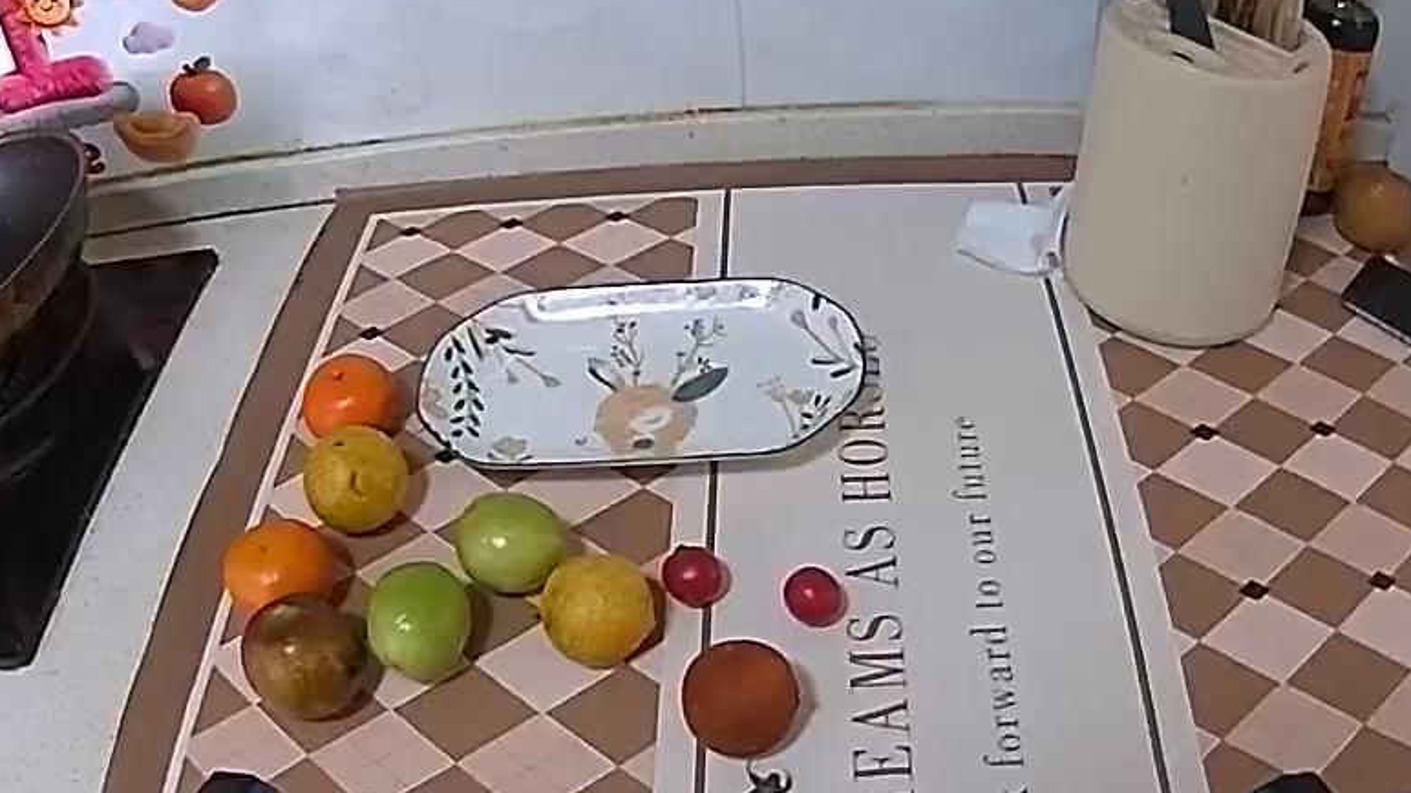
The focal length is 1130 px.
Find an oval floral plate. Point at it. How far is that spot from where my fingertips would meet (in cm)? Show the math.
Where the fingertips would meet: pixel (774, 768), depth: about 12.9 cm
Oval floral plate: pixel (624, 368), depth: about 70.8 cm
Ahead = object depth - fingertip depth = 70.8 - 12.9 = 57.9 cm
Right of the fingertips: about -9.0 cm
Down from the fingertips: about -9.3 cm
Distance = sqrt(ahead^2 + right^2 + down^2) = sqrt(57.9^2 + (-9.0)^2 + (-9.3)^2) = 59.3 cm
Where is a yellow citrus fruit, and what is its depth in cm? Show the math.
Location: (593, 607)
Edge pixels: (540, 611), (655, 611)
Size in the image = 655 - 540 = 115 px
Physical size: about 5.7 cm
Depth = focal length * physical size / size in the image = 1130 * 5.7 / 115 = 56.0 cm
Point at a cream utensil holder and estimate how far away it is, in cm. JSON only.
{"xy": [1192, 161], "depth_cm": 61.1}
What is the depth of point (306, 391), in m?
0.669
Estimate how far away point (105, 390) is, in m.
0.736
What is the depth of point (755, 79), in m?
0.827
